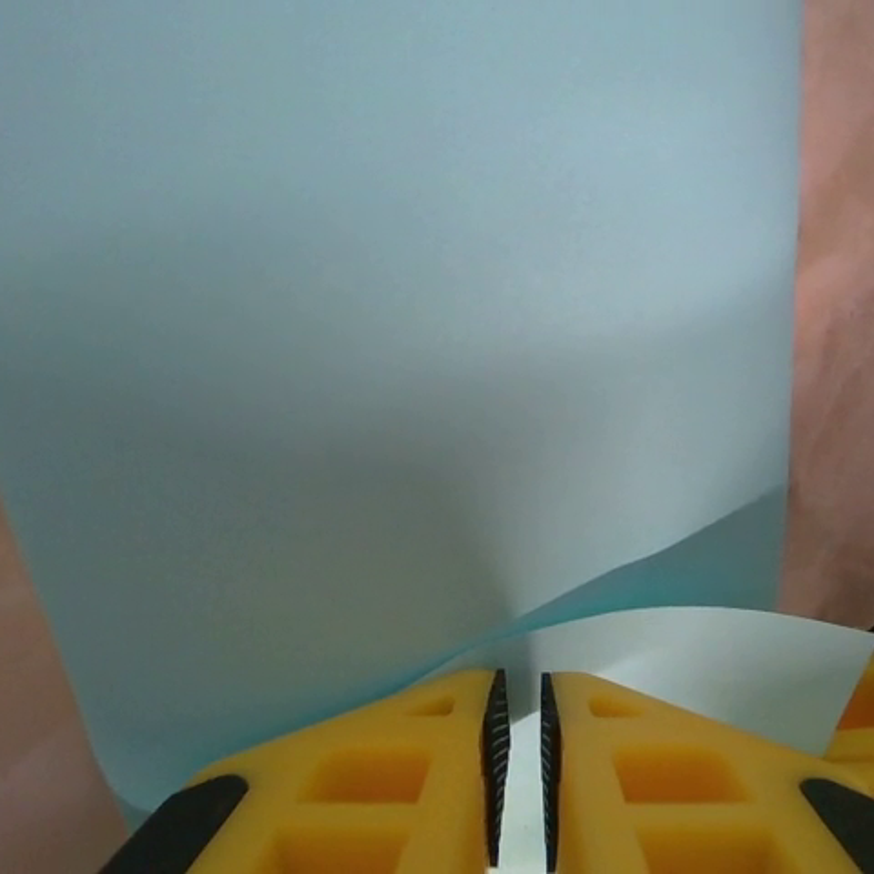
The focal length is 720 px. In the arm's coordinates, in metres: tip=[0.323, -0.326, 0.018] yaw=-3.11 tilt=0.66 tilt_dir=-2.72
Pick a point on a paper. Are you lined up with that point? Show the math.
Paper: at (372, 317)
Spot straight below the gripper: (513, 697)
Gap right in the picture: about -0.017 m
Gap up in the picture: about 0.050 m
Picture right, in the arm's axes = (cos(yaw), sin(yaw)) = (cos(-3.11), sin(-3.11)) = (-1.000, -0.032)
Picture up, in the arm's axes = (-sin(yaw), cos(yaw)) = (0.032, -1.000)
Move = gap right * picture right + gap up * picture up = -0.017 * (-1.000, -0.032) + 0.050 * (0.032, -1.000) = (0.019, -0.049) m
New position = tip + move = (0.323, -0.326) + (0.019, -0.049) = (0.342, -0.375) m
Distance to move = sqrt(0.019^2 + (-0.049)^2) = 0.053 m
Lined up (within 0.02 m)? 0.053 >= 0.02, so no
